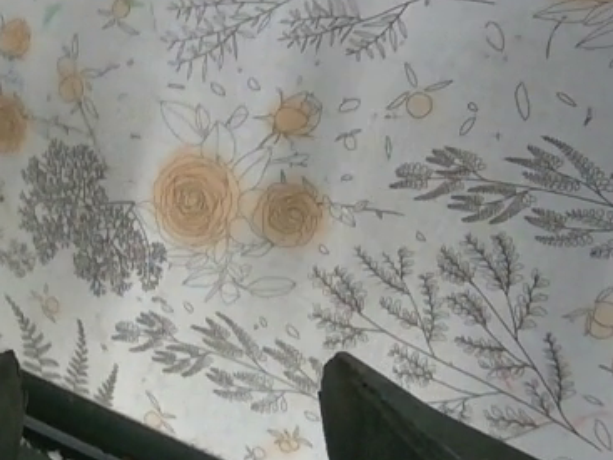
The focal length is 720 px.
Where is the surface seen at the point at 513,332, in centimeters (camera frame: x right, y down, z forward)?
(7.4, 3.8, 28.1)

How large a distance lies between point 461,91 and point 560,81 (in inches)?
1.25

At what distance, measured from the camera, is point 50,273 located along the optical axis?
330 millimetres

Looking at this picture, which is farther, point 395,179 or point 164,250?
point 164,250

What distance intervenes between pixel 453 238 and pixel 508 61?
0.213ft

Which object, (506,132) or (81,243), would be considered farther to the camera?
(81,243)

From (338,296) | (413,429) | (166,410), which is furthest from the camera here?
(166,410)

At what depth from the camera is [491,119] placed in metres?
0.276

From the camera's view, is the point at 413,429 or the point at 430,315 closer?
the point at 413,429

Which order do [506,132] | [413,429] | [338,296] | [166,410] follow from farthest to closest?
[166,410] > [338,296] > [506,132] > [413,429]

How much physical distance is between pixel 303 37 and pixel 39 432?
23.2 cm

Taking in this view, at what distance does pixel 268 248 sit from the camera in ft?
0.989

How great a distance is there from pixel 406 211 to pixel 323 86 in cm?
5.8

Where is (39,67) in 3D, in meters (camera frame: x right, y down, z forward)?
(-0.122, -0.075, 0.321)

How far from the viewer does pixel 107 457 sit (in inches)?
13.49

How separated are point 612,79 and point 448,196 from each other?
2.51 inches

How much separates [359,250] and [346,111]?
54 mm

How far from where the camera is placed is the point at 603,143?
0.268 meters

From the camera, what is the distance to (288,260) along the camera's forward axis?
0.300 m

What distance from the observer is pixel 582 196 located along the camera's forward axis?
27.1cm

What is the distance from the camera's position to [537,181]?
10.81 inches

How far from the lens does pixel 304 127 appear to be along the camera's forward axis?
0.293m

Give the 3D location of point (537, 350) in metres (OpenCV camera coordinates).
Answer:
(0.082, 0.044, 0.280)
